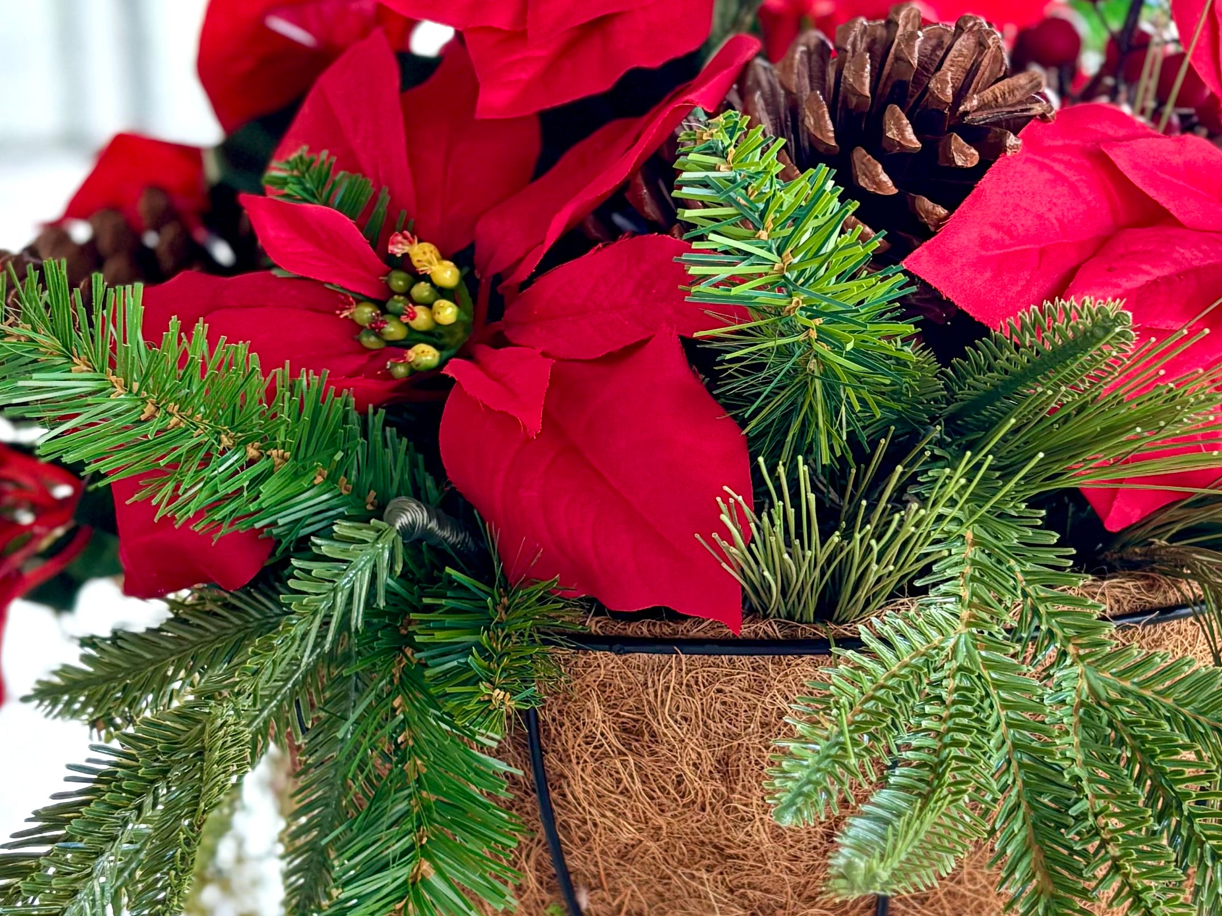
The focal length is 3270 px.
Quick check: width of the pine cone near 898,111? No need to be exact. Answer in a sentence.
I'd put it at 8cm.

